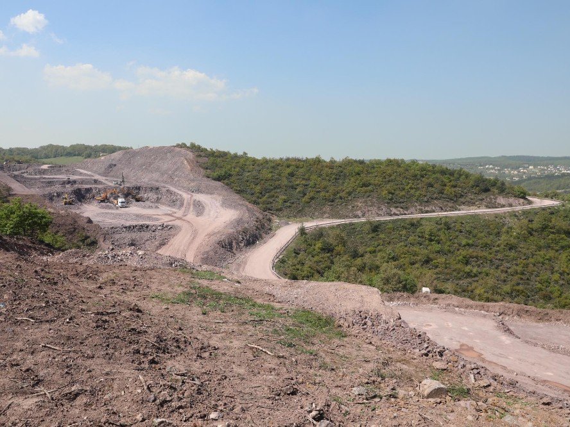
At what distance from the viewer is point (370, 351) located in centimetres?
1184

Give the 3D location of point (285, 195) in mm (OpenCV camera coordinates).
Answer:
(113, -2366, 52037)

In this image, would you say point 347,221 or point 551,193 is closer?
point 347,221

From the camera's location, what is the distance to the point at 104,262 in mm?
17998

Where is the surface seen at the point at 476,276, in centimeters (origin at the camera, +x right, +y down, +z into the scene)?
(1487, 486, 3039)

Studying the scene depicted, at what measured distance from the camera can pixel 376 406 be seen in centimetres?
822

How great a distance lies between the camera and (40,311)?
965cm

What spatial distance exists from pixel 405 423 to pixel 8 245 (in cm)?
1779

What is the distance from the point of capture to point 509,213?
41.9m

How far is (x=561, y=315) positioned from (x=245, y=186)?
138 ft

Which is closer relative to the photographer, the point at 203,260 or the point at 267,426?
the point at 267,426

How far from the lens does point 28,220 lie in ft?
83.4

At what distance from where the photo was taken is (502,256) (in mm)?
32969

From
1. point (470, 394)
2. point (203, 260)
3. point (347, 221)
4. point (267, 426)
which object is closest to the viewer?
point (267, 426)

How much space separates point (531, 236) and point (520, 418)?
32865 mm

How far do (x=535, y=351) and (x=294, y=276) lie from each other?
17012 millimetres

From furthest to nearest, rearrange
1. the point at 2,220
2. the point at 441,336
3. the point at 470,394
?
the point at 2,220
the point at 441,336
the point at 470,394

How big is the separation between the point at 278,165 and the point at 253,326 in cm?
5089

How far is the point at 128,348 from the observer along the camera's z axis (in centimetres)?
868

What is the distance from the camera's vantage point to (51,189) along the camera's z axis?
53410mm

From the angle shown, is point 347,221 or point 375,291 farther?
point 347,221

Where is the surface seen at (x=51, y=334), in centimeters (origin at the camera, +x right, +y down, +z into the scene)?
(-519, 269, 857)

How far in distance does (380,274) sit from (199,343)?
63.8 ft
